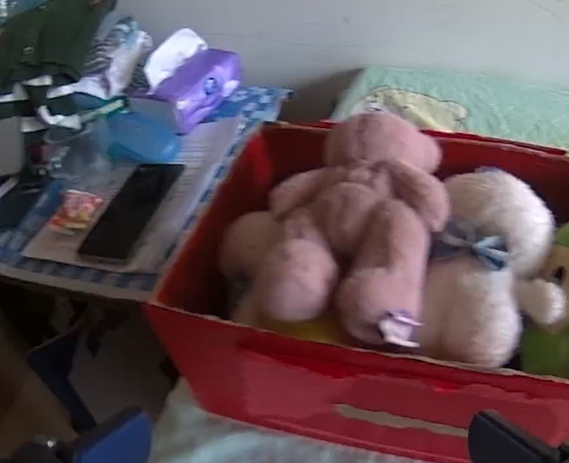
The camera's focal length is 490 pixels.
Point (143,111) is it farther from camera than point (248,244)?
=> yes
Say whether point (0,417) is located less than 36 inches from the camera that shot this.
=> no
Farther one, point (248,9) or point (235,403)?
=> point (248,9)
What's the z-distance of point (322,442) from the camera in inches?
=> 12.3
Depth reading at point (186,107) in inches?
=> 25.6
